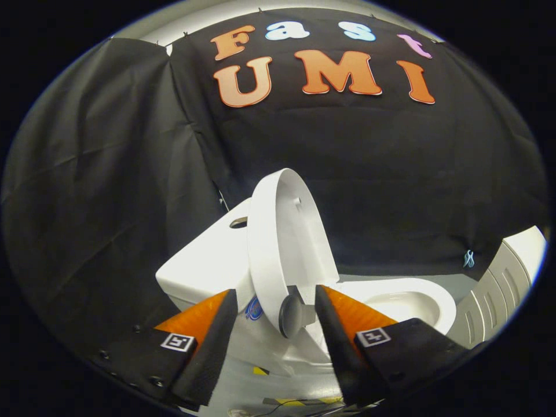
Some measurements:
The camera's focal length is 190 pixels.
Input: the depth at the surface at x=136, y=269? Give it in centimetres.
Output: Its depth is about 75 centimetres.
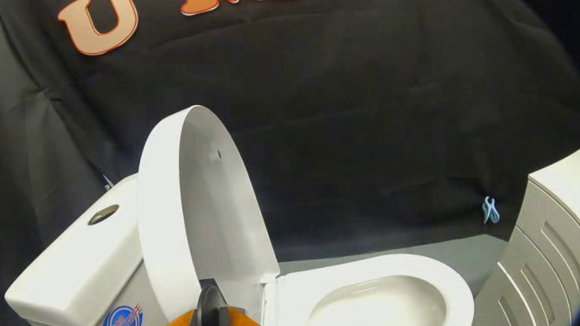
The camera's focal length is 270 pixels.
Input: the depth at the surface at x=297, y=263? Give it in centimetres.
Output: Its depth is about 143 centimetres.
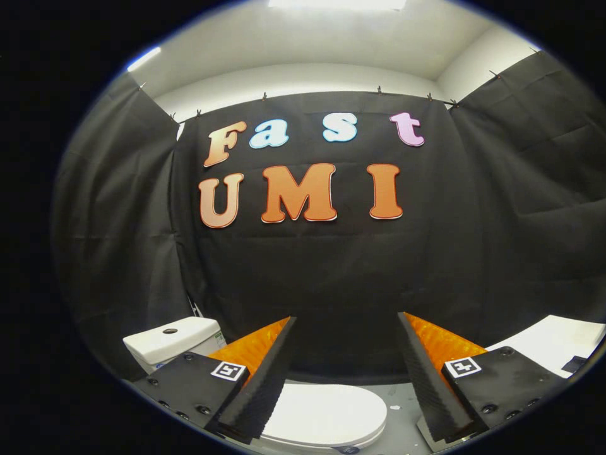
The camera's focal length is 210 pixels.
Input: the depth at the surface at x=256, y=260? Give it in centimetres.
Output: Its depth is about 125 centimetres.
